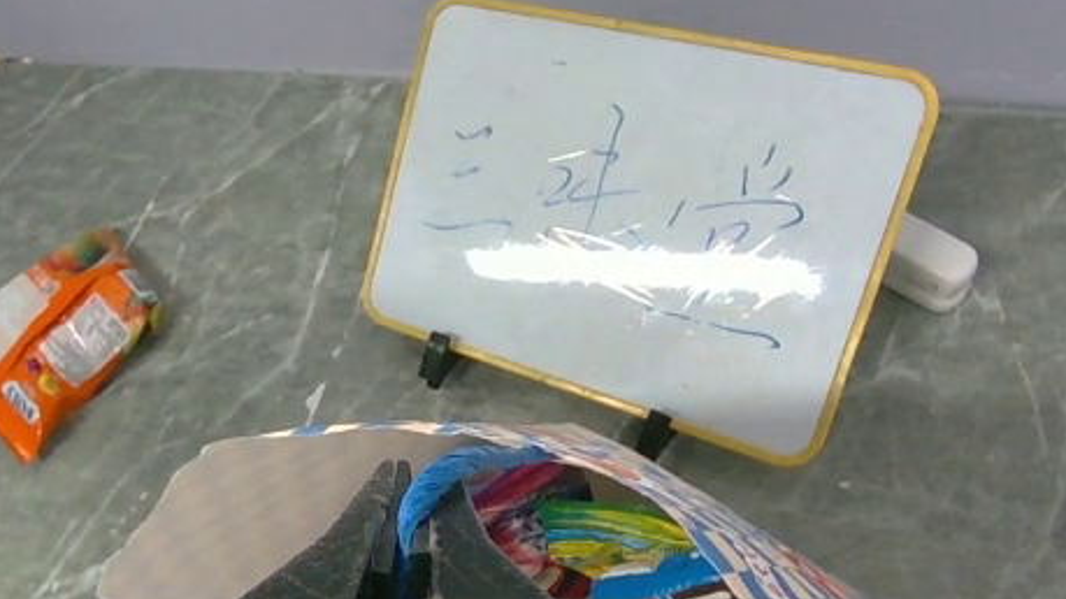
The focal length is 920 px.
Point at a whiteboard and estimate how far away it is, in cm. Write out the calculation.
Pixel: (639, 217)
Endpoints: (405, 121), (878, 278)
Apparent span = √((878 - 405)² + (278 - 121)²) = 498 px
True span ≈ 29.5 cm
Depth = focal length × true span / apparent span = 920 × 29.5 / 498 = 54.5 cm
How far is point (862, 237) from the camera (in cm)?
46.4
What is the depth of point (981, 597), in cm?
45.6
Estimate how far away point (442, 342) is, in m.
0.571
